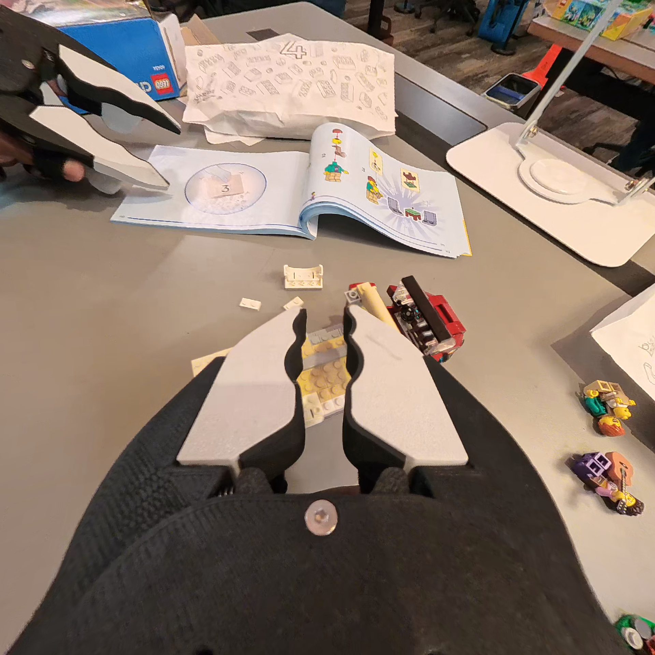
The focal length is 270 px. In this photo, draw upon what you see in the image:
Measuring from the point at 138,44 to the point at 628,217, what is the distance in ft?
1.942

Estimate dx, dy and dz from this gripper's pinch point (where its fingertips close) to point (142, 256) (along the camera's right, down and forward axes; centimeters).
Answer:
(-16.8, -5.7, 10.6)

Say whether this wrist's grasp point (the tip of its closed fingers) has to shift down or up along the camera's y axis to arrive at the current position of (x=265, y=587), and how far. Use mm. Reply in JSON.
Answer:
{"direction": "down", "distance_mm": 48}

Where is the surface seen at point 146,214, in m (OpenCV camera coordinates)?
(-0.177, -0.111, 0.269)

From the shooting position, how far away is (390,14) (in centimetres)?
303.2

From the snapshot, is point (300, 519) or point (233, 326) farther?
point (233, 326)

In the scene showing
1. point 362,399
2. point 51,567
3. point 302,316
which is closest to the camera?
point 362,399

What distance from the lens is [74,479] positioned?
0.169 metres

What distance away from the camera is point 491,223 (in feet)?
0.970

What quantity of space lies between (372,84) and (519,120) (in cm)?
22.8

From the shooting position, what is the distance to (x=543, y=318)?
0.243 meters

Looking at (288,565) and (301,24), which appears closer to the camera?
(288,565)

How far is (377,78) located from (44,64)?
0.332 m

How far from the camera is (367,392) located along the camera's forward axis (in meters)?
0.081

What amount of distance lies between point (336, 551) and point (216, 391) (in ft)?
0.172

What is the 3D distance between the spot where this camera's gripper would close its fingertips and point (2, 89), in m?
0.280

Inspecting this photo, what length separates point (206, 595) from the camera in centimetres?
4.1

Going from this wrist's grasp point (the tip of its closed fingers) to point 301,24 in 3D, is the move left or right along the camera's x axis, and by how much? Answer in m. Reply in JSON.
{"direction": "left", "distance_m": 0.048}

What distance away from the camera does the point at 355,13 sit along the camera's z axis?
294.6 cm

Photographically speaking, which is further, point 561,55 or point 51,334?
point 561,55

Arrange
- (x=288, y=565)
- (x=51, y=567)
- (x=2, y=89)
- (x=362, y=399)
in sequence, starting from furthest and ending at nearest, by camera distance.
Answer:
(x=2, y=89)
(x=51, y=567)
(x=362, y=399)
(x=288, y=565)

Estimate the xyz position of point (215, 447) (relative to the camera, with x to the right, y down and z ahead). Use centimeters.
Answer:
(-2.7, 2.9, 6.6)

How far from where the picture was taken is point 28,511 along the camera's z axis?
16.0 cm

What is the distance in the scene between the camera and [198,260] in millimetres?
252

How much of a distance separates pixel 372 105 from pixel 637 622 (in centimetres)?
48.0

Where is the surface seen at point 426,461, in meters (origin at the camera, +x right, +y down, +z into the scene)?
(0.023, 0.031, 0.063)

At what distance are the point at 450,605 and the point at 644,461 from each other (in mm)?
259
